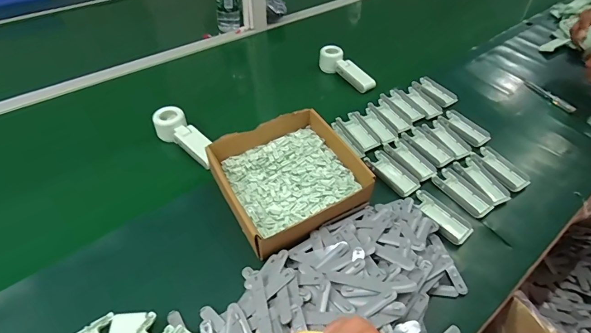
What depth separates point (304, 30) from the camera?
115.3cm

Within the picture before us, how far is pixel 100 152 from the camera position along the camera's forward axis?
1.33 metres

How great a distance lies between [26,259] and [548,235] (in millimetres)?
1354

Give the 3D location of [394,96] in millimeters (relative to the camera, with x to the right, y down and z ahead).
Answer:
(233, -165, 825)

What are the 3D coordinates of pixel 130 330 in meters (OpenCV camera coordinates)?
(-0.202, 0.200, 0.469)

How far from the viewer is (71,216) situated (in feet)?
4.17

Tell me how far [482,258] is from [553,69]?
73.7 centimetres

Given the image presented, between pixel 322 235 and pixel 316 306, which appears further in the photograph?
pixel 322 235

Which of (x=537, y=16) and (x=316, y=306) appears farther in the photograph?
(x=537, y=16)

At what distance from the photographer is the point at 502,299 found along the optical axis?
52.2 cm

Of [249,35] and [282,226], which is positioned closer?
[282,226]

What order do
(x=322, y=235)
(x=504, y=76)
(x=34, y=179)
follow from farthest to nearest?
(x=34, y=179), (x=504, y=76), (x=322, y=235)

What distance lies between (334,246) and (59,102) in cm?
115.7

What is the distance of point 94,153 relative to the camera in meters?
1.32

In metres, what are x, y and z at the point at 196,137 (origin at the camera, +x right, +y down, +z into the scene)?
(-0.187, -0.058, 0.695)

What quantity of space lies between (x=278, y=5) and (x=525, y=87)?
72.5 centimetres

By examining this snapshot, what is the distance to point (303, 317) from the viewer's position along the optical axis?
451mm

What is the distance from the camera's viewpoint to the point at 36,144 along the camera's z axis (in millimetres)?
1220

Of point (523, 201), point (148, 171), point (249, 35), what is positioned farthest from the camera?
point (148, 171)

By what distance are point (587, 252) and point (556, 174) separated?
0.28m

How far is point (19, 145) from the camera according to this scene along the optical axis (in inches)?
47.01

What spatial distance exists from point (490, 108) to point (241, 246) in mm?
648

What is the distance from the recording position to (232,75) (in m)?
1.26
